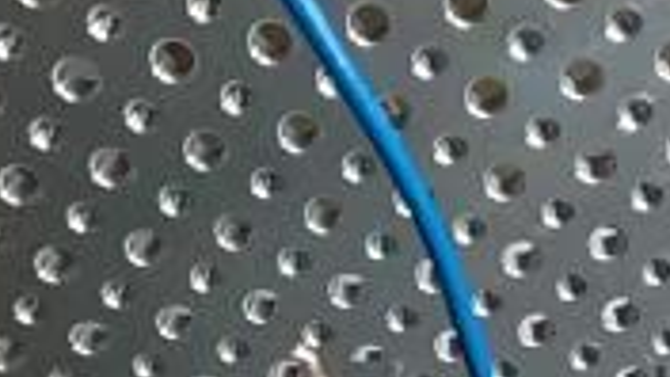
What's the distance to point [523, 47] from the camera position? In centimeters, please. approx. 23.4 cm
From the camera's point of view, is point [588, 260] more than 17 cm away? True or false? true
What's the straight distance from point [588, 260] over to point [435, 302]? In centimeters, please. approx. 3.6 cm
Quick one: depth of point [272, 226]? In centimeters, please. approx. 25.5 cm
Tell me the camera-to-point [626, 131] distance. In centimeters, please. approx. 23.8 cm
